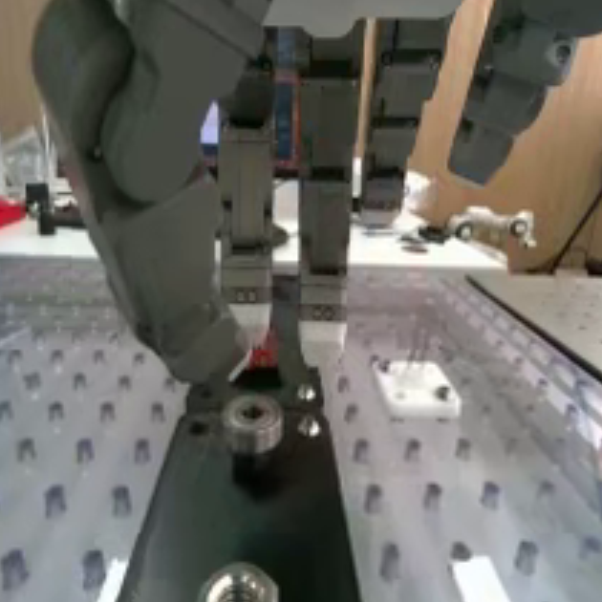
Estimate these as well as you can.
I want the one farther from the camera, the spot at x=12, y=597 or the spot at x=118, y=325.
Answer: The spot at x=118, y=325.
Depth-wise, the spot at x=465, y=268 or the spot at x=127, y=491: which comes first?
Answer: The spot at x=127, y=491.
Quick one: depth of the black plate at x=302, y=534? If it isn't there, say "N/A".
Answer: ~125 millimetres.
